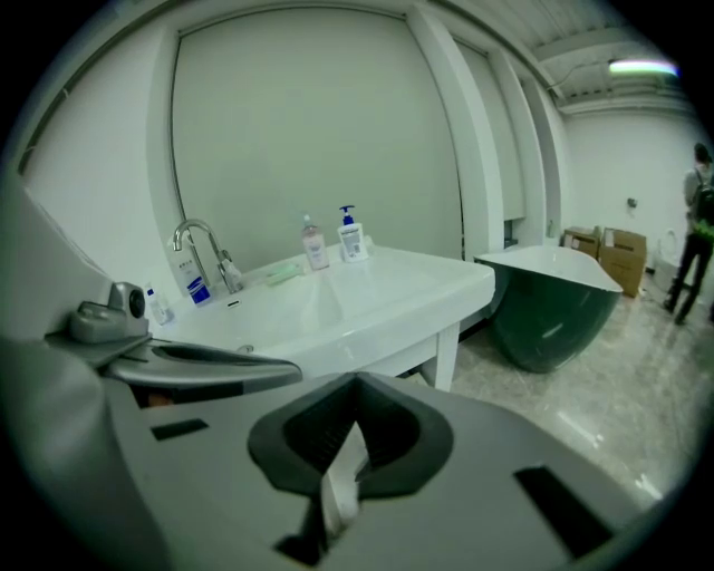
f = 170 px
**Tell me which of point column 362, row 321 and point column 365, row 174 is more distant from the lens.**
point column 365, row 174

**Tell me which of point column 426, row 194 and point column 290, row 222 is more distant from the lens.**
point column 426, row 194

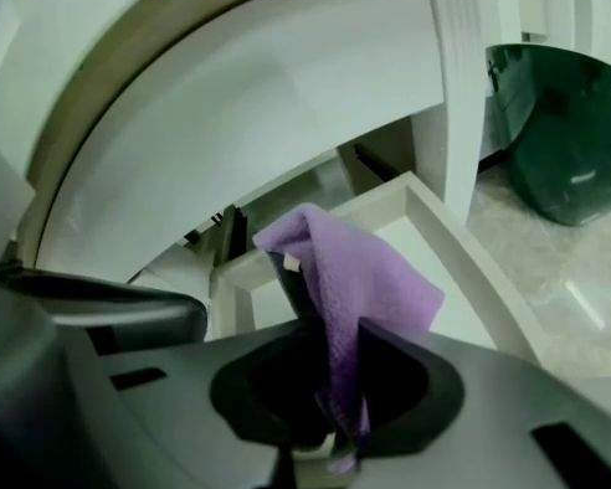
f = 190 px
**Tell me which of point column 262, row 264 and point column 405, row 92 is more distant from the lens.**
point column 262, row 264

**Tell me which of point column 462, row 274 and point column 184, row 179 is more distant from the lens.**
point column 462, row 274

